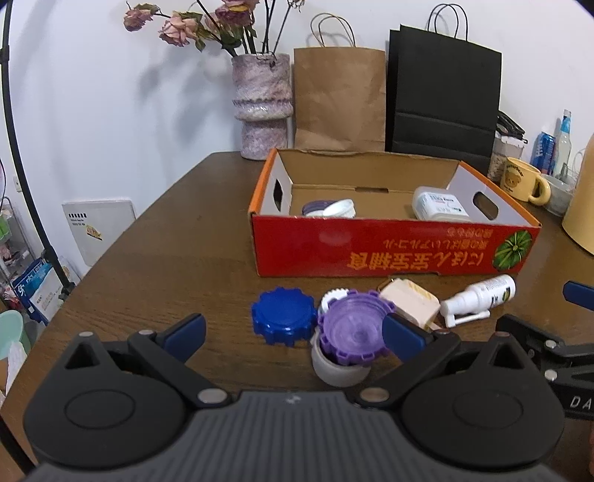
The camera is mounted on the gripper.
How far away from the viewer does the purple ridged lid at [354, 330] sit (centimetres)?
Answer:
17.2
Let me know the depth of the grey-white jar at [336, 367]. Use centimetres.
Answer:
16.8
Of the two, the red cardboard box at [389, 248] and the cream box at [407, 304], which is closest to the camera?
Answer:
cream box
